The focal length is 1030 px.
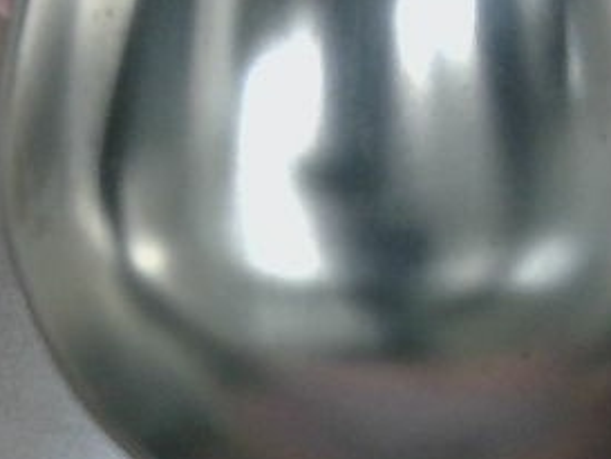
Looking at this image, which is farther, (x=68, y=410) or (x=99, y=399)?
(x=68, y=410)

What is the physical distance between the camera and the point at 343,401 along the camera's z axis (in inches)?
3.30

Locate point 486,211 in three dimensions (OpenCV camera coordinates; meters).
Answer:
(0.014, -0.001, 0.081)

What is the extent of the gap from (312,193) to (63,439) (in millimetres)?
344

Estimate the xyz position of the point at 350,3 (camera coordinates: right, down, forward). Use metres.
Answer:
(0.003, -0.017, 0.079)

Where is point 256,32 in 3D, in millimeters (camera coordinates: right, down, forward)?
(-4, -15, 81)

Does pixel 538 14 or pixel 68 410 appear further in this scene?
pixel 68 410

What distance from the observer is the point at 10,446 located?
403 mm

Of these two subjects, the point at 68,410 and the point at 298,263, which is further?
the point at 68,410

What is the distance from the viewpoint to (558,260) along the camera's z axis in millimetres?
83

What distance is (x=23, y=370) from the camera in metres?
0.366

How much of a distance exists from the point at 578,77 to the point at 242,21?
0.027m

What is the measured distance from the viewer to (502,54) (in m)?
0.080

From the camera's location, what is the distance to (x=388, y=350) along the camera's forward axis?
0.083m

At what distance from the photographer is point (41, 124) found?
95mm

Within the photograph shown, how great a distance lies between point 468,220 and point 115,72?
32 mm

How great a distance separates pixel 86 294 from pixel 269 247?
0.061 feet

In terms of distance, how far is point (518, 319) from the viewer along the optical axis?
3.27 inches

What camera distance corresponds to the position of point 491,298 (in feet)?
0.270
